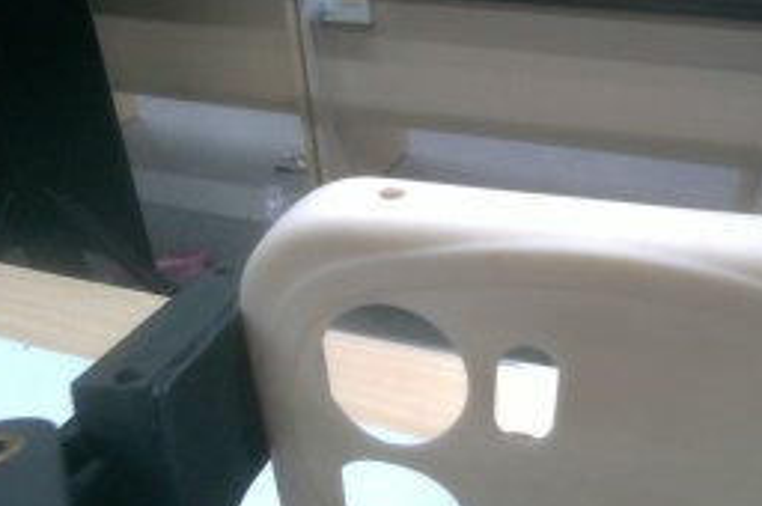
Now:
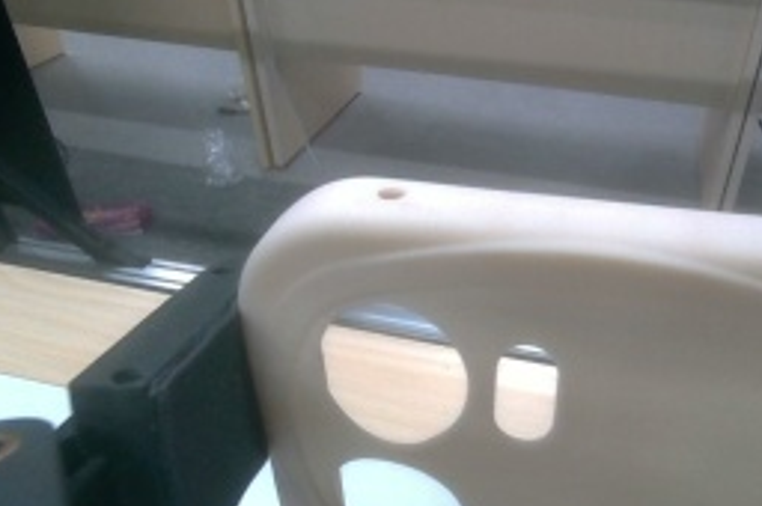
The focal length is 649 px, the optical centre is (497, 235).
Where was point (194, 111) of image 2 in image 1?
[254, 169]
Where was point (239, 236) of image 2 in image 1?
hidden
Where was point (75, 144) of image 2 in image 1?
[149, 199]
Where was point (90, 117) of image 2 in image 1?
[160, 174]
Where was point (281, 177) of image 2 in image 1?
hidden
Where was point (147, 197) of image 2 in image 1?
[210, 248]
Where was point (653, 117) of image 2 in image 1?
[688, 179]
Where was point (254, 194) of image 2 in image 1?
hidden
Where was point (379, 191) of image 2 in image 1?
on the gripper
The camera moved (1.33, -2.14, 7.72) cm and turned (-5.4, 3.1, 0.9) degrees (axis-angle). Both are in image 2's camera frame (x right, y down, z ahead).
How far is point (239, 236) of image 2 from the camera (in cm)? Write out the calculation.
Match in image 1: hidden, so can't triangulate
Depth ≈ 156.5 cm
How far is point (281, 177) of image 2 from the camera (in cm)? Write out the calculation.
Match in image 1: hidden, so can't triangulate
Depth ≈ 178.1 cm
